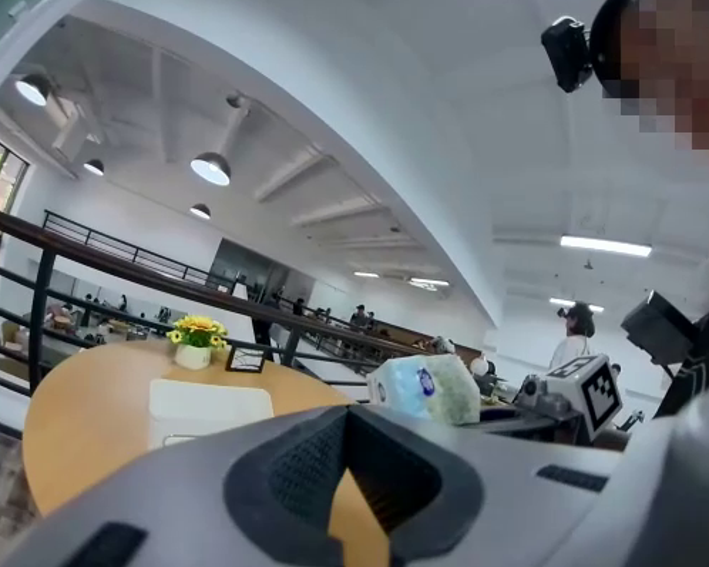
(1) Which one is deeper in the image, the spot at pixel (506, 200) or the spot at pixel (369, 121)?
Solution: The spot at pixel (506, 200) is further away.
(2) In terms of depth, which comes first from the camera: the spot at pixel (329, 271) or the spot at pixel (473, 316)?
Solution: The closer one is the spot at pixel (473, 316).
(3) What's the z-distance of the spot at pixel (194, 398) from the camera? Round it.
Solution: Approximately 0.3 metres.
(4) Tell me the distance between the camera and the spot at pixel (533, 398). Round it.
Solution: Maybe 0.2 metres.
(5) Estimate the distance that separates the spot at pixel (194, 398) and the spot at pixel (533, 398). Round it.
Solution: My estimate is 0.5 metres.
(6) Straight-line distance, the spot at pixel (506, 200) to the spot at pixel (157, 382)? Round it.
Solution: Just about 3.8 metres.
